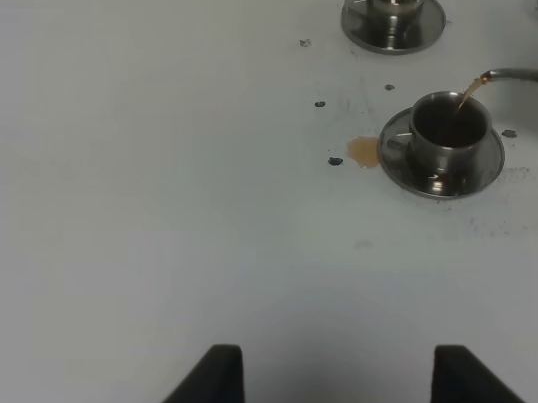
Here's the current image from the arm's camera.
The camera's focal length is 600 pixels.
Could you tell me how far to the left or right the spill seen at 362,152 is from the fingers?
Right 2.7 centimetres.
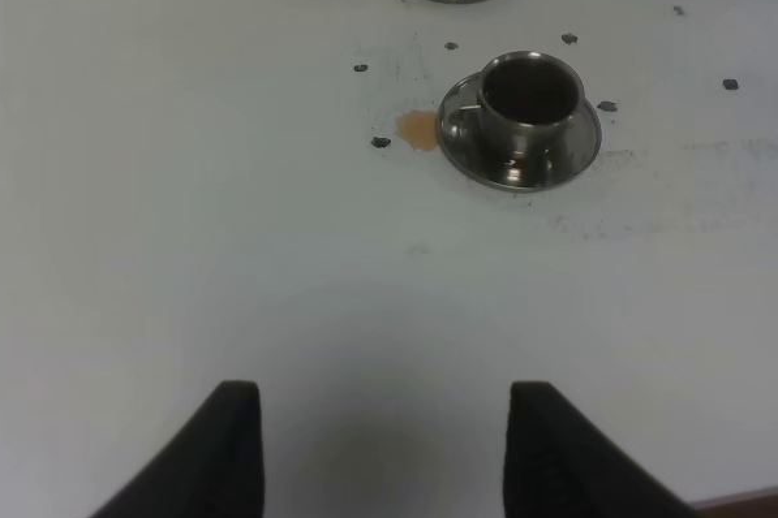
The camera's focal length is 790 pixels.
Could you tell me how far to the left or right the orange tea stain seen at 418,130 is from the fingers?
Right 2.8 centimetres.
